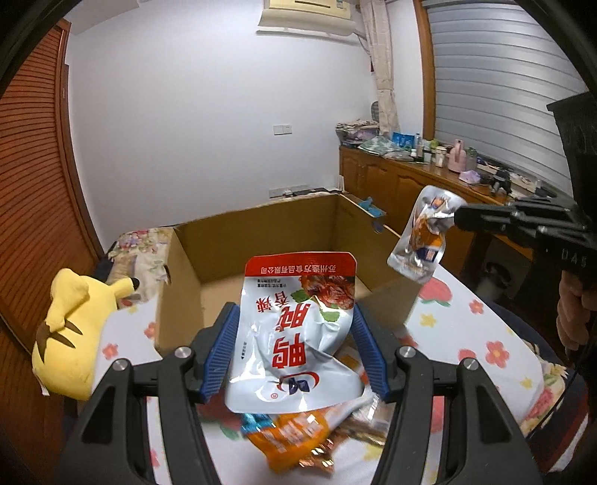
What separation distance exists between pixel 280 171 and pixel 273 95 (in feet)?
2.345

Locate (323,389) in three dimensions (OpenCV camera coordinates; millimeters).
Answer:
(12, 64, 88)

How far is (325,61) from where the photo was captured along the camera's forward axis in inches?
62.75

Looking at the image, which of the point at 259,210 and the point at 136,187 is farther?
the point at 136,187

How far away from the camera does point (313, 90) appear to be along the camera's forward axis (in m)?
1.730

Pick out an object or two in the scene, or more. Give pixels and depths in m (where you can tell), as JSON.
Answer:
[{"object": "cluttered wooden sideboard", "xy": [410, 175], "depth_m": 1.382}, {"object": "open cardboard box", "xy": [261, 239], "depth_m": 0.402}, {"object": "flowered bed sheet", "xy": [485, 336]}, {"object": "yellow plush toy", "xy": [71, 328]}]

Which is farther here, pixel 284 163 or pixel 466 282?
pixel 284 163

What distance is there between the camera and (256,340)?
0.348 ft

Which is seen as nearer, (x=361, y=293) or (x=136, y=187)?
(x=361, y=293)

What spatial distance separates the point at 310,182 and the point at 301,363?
2242mm

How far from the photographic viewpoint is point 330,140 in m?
2.052

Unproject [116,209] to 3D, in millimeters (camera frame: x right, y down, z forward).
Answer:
(-1633, -340, 1584)

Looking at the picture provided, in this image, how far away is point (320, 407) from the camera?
0.083 metres

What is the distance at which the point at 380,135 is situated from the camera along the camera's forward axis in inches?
70.64

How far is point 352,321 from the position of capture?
109 mm

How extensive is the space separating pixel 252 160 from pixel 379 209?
1.174 meters

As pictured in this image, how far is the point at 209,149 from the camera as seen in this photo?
67.01 inches

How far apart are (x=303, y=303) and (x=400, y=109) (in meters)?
2.206
